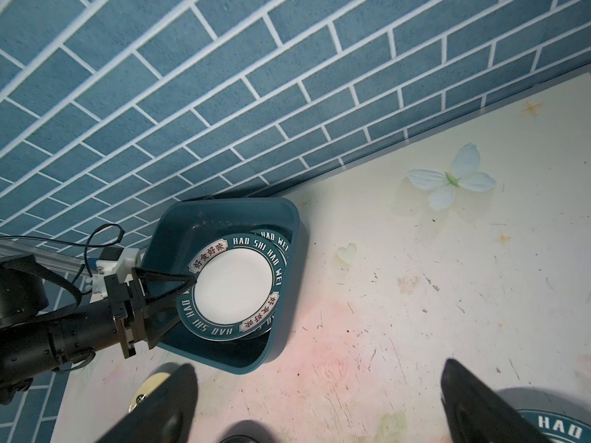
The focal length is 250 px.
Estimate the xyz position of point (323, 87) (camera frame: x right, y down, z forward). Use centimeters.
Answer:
(4.1, -17.9, 36.1)

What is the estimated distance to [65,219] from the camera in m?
0.570

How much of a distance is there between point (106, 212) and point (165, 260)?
0.157 metres

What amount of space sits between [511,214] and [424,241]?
111mm

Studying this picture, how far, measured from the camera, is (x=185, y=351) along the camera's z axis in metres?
0.383

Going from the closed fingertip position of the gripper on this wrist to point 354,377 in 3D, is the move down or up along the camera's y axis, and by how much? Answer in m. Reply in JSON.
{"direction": "down", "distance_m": 0.142}

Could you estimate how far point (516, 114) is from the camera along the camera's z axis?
14.06 inches

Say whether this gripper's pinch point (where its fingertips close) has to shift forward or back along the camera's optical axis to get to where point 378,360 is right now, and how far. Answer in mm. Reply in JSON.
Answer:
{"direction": "forward", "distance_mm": 224}

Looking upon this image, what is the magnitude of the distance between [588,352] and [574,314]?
0.035 metres

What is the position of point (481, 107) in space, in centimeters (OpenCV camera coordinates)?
(31.7, -18.0, 40.6)

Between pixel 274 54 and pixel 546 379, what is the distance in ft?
1.505

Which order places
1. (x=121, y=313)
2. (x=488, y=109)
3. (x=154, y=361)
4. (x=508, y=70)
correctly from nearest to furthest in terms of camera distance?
(x=121, y=313) → (x=508, y=70) → (x=488, y=109) → (x=154, y=361)

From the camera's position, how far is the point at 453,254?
0.324m

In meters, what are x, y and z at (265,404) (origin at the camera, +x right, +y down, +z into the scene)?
(-0.043, 0.254, 0.367)

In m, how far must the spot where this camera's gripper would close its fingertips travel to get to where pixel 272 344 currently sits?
0.252

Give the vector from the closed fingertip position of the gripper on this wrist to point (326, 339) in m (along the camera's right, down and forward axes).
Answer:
(0.040, 0.110, 0.268)

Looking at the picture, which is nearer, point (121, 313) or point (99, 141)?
point (121, 313)

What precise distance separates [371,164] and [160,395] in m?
0.433

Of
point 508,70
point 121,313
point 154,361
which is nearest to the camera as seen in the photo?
point 121,313

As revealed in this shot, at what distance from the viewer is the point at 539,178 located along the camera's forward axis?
0.311 metres

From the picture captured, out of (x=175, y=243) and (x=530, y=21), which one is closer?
(x=530, y=21)

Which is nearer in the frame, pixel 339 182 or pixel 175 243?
pixel 339 182

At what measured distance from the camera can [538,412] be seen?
0.724 ft

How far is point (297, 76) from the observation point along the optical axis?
34.6cm

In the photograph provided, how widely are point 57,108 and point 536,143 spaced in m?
0.662

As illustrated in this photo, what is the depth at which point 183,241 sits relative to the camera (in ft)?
1.896

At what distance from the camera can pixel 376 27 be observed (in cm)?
30.2
